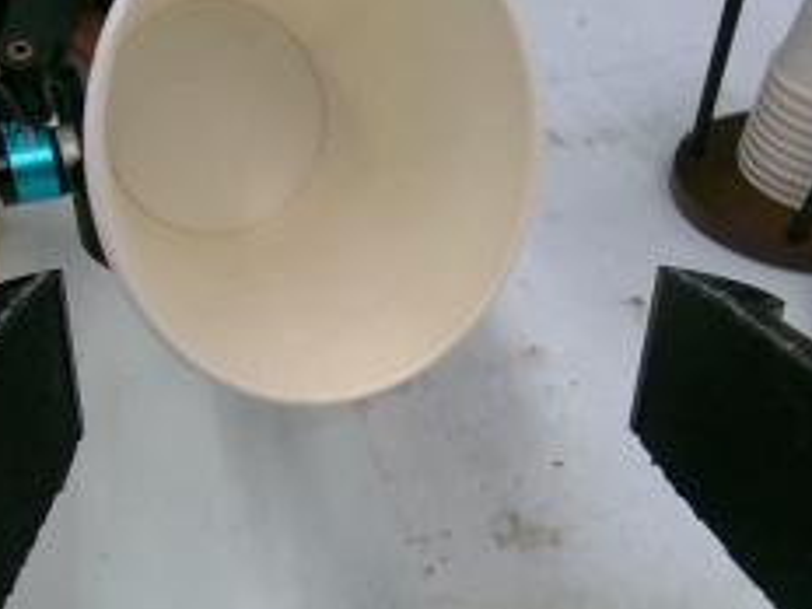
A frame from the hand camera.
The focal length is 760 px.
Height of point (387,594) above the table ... 0.0 inches.
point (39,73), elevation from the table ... 5.7 inches.
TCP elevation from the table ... 5.1 inches.
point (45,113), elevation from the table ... 5.5 inches.
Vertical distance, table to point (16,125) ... 5.4 inches.
